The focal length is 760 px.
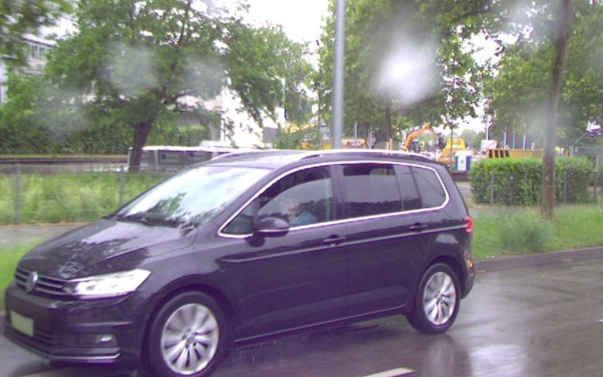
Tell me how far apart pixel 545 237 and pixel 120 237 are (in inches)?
359

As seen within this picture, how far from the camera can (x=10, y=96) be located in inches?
1116

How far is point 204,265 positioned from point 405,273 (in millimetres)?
2221

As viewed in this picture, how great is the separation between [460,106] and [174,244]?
3812 centimetres

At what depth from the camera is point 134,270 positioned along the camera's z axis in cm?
512

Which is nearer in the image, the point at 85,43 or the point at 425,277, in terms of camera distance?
the point at 425,277

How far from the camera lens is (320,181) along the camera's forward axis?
6473mm

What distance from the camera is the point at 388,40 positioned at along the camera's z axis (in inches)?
720

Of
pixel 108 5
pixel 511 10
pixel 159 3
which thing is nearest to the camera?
pixel 511 10

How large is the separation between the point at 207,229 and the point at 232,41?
20.9 m

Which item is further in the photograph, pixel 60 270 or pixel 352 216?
pixel 352 216

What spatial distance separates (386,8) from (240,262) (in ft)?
41.0

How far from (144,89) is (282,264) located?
769 inches

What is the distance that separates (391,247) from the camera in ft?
21.7

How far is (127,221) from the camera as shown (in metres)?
5.95

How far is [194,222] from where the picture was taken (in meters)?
5.51

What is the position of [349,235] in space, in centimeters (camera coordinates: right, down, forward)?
(39, 37, 624)

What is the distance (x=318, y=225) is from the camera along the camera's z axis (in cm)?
609

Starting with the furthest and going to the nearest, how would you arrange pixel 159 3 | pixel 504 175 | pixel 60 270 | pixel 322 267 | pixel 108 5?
pixel 504 175
pixel 108 5
pixel 159 3
pixel 322 267
pixel 60 270

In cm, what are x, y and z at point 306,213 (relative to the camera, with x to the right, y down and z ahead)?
(4, 21, 660)

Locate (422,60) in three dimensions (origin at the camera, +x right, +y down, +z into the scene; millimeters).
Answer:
(6452, -6615, 40763)

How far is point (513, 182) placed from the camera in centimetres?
2895

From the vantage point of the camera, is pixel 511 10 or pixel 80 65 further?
pixel 80 65
